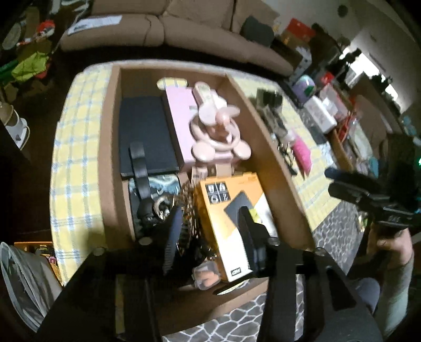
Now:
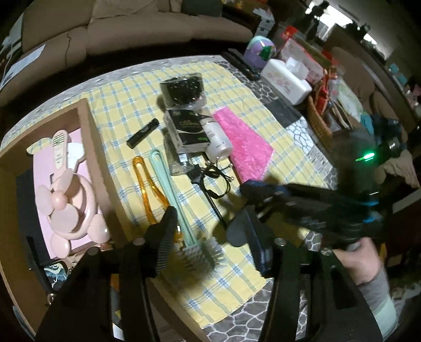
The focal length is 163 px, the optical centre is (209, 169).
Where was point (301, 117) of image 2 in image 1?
[327, 142]
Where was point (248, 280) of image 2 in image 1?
hidden
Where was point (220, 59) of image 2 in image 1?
[278, 86]
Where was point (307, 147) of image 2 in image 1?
[329, 162]
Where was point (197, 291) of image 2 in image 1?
hidden
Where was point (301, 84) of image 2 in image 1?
[331, 119]
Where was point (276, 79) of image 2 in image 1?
[314, 111]
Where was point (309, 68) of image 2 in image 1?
[338, 108]
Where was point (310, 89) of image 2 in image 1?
[335, 123]
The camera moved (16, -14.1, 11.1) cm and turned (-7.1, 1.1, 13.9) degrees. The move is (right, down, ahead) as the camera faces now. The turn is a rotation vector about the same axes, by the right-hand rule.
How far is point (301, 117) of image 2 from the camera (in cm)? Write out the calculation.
Match in image 1: (327, 142)
Lens distortion: too large to triangulate
Estimated depth ≈ 44.9 cm
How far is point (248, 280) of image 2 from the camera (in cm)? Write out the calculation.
Match in image 1: hidden, so can't triangulate
Estimated depth ≈ 20.9 cm
